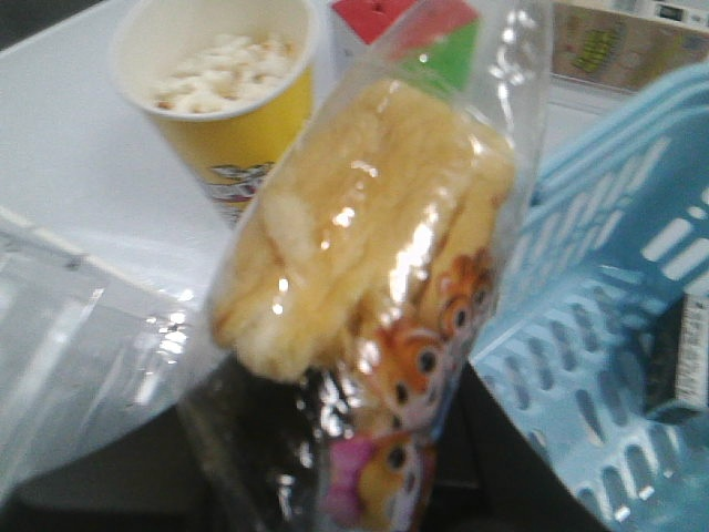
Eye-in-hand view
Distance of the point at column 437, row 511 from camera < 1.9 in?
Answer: nope
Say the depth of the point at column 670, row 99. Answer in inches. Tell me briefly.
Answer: 10.7 in or so.
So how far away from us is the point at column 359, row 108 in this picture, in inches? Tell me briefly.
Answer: Approximately 4.2 in.
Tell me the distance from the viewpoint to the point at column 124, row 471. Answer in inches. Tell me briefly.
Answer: The depth is 2.7 in.
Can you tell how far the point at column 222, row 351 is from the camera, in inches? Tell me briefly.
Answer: Depth: 3.4 in.
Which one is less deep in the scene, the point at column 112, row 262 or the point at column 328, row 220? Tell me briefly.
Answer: Closer: the point at column 328, row 220
